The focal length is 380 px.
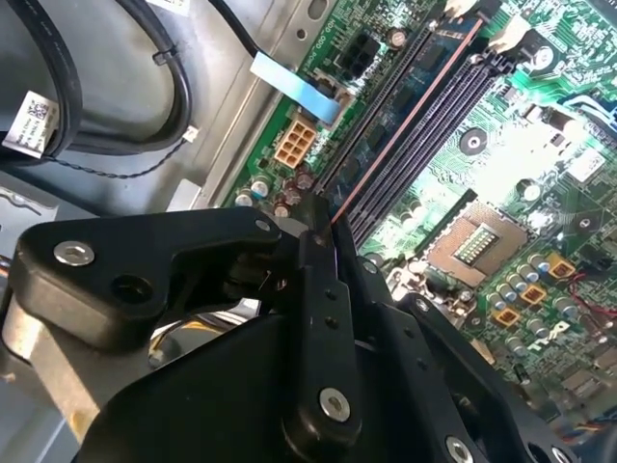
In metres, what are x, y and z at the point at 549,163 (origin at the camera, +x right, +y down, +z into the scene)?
(0.109, -0.030, 0.170)

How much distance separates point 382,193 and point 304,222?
0.158 ft

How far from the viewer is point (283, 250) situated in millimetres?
111

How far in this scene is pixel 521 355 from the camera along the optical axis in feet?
0.71

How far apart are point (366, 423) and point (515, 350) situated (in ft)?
0.61

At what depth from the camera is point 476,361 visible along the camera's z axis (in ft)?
0.33

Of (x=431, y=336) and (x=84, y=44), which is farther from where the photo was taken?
(x=84, y=44)

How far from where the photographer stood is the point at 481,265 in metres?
0.20

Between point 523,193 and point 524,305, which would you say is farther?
point 524,305

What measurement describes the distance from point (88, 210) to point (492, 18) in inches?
7.94

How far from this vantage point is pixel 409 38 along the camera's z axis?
0.14m

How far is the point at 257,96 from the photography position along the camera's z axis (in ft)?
0.55

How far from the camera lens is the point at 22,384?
7.3cm

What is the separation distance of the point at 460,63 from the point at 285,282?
0.354 feet

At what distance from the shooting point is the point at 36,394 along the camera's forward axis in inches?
2.85

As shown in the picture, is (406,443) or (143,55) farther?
(143,55)

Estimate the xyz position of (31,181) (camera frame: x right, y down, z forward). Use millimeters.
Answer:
(-135, -24, 185)

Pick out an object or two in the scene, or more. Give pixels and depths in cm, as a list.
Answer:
- ram [404,126]: 15.4 cm
